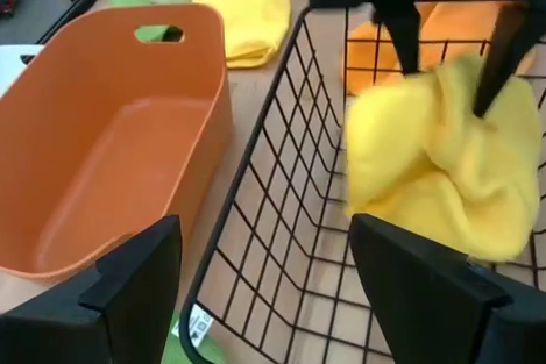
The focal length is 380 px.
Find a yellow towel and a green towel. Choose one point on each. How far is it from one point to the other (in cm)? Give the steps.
Yellow towel: at (441, 164), depth ≈ 23.5 cm
Green towel: at (149, 33), depth ≈ 41.9 cm
Offset across the image ≈ 26.8 cm
Depth offset = 41.9 - 23.5 = 18.4 cm
Distance = √(offset across the image² + depth offset²) = √(26.8² + 18.4²) = 32.5 cm
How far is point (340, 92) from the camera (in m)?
0.422
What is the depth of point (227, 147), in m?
0.409
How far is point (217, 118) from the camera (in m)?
0.355
